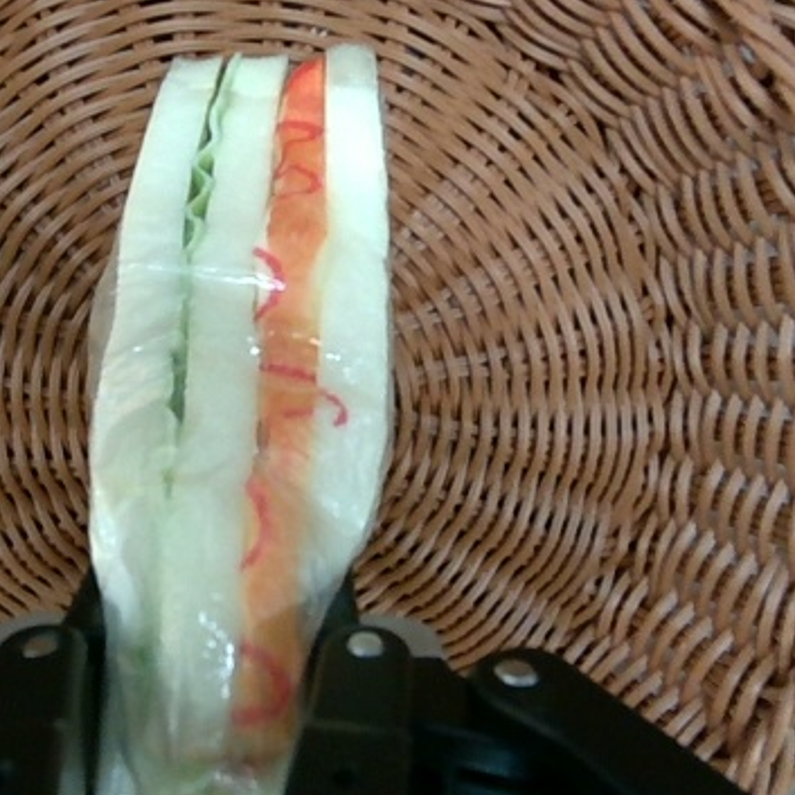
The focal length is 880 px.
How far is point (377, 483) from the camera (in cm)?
14.1
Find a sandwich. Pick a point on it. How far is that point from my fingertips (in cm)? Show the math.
Where the fingertips would meet: at (229, 577), depth: about 16.3 cm
Sandwich: at (242, 420), depth: about 13.9 cm
Ahead = object depth - fingertip depth = 13.9 - 16.3 = -2.4 cm
Right of the fingertips: about 0.4 cm
Down from the fingertips: about -3.3 cm
Distance = sqrt(ahead^2 + right^2 + down^2) = sqrt((-2.4)^2 + 0.4^2 + (-3.3)^2) = 4.1 cm
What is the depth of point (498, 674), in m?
0.109
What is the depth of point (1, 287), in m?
0.220
